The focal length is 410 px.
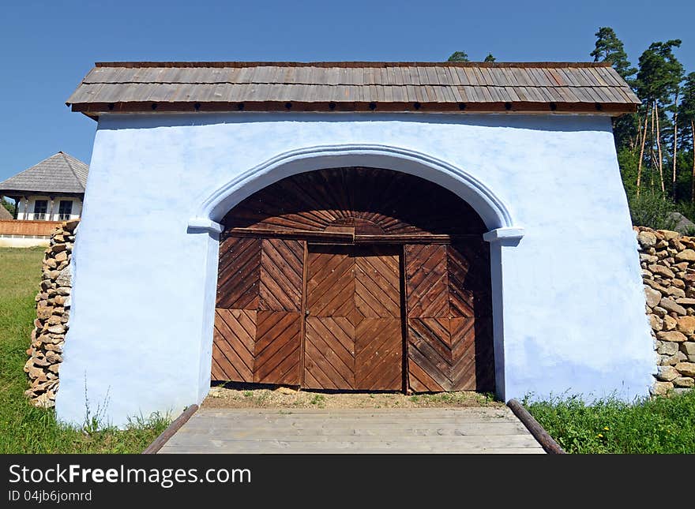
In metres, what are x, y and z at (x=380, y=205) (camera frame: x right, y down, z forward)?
(0.48, -0.72, 6.00)

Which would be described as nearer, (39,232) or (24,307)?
(24,307)

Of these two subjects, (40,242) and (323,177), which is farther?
(40,242)

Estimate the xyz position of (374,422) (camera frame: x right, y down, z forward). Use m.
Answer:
(0.33, 2.02, 4.90)

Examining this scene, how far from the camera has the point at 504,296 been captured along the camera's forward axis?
5312mm

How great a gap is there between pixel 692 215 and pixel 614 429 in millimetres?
20611

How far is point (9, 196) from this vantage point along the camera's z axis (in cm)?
2292

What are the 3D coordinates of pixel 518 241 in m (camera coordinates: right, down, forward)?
(2.25, -0.17, 5.36)

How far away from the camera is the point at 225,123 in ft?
18.3

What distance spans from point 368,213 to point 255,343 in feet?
8.11

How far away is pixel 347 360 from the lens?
5.86 meters

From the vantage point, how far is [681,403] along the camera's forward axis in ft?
16.1

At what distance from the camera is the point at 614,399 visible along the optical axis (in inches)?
202

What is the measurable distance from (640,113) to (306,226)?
33.4 metres

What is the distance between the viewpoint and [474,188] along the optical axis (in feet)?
17.9

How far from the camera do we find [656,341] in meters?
5.25

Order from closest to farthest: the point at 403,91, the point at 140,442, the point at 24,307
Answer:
1. the point at 140,442
2. the point at 403,91
3. the point at 24,307

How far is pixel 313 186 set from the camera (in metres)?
6.04

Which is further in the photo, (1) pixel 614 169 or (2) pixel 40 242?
(2) pixel 40 242

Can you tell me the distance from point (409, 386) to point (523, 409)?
149 cm

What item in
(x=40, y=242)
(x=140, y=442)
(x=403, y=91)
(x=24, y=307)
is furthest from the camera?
(x=40, y=242)

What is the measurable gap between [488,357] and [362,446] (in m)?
2.41

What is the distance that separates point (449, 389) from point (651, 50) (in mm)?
31402
